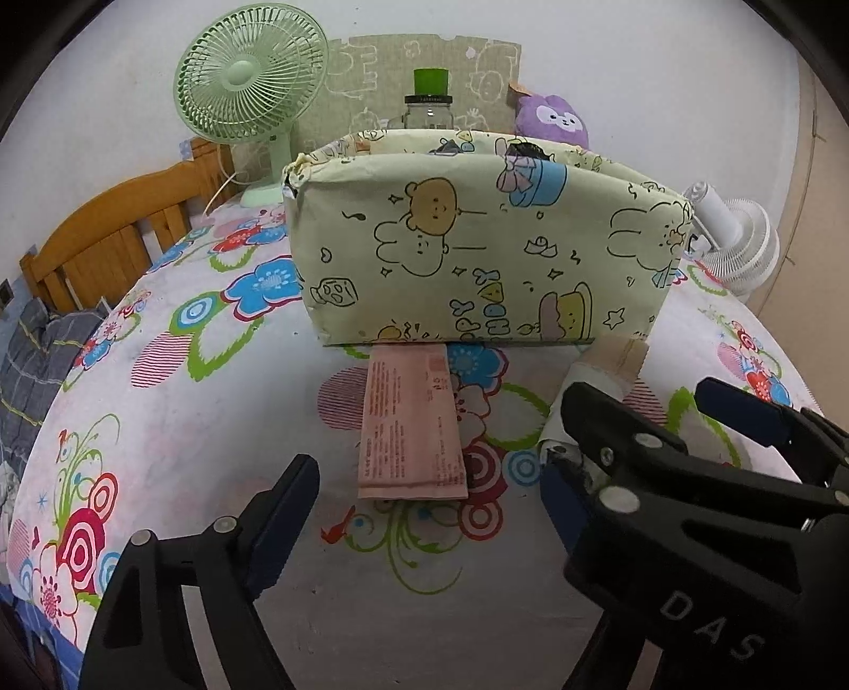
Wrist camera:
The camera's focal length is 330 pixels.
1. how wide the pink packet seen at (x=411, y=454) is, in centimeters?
3.8
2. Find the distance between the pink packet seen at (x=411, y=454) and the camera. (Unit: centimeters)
11.9
